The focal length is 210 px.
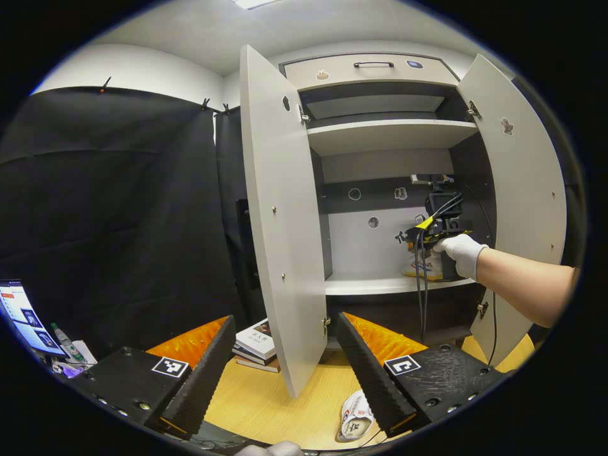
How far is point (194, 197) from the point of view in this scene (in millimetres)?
840

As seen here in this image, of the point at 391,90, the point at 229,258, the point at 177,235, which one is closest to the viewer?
the point at 391,90

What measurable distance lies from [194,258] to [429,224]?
90.0 centimetres

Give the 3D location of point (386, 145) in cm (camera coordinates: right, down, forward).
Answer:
(26.2, -29.0, 54.9)

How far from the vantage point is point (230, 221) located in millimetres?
1009

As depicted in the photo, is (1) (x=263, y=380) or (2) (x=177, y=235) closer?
(1) (x=263, y=380)

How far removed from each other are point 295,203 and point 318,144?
303 mm

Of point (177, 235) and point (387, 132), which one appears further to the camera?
point (177, 235)

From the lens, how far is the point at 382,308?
0.61 m

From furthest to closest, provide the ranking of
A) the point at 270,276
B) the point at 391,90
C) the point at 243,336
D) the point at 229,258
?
the point at 229,258 > the point at 243,336 > the point at 391,90 > the point at 270,276

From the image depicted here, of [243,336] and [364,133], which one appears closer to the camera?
[364,133]

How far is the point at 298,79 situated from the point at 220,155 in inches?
29.29

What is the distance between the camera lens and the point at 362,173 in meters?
0.65

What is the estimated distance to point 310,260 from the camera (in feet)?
1.20

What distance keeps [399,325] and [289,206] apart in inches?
20.66

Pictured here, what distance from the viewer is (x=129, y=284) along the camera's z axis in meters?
0.53

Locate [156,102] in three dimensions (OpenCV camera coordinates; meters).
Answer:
(-0.684, -0.690, 0.578)

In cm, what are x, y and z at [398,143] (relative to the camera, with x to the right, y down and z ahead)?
(28.9, -28.8, 51.4)

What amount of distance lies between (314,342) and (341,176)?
1.875 feet

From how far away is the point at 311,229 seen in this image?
15.36 inches

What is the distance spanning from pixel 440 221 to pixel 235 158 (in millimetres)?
988

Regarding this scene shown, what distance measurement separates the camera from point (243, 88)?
0.636ft

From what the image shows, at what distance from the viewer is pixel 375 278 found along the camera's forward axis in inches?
21.00
